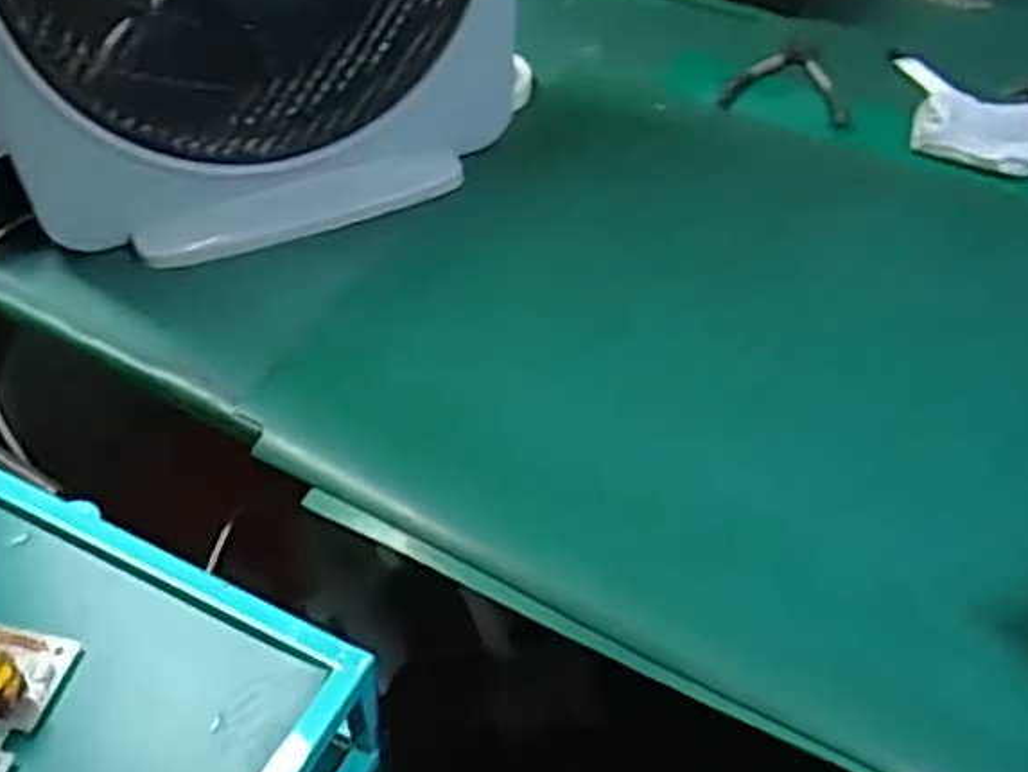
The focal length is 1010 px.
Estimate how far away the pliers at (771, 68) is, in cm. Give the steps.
Opposite edges: (716, 98), (849, 122)
Actual span across the line of sight ≈ 11.8 cm
Apparent span = √((849 − 716)² + (122 − 98)²) = 135 px
Distance from the camera = focal length × actual span ÷ apparent span = 1010 × 11.8 ÷ 135 = 88.3 cm
